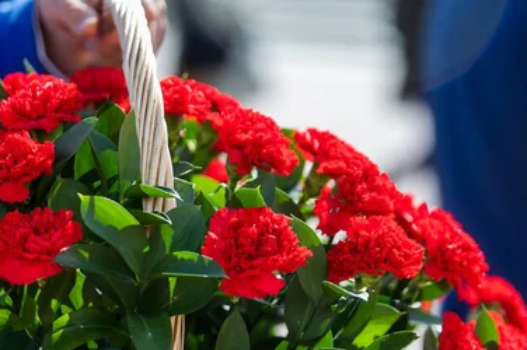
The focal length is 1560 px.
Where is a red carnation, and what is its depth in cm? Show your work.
Position in the image: (254, 251)
Edges: (210, 226), (292, 272)
Size in pixels = √((292 - 210)² + (272 - 226)²) = 94 px
True size ≈ 6.0 cm
Distance = focal length · true size / size in pixels = 1560 · 6.0 / 94 = 99.6 cm
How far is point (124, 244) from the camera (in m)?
0.986
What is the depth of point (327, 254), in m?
1.079
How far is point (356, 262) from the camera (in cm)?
105.3
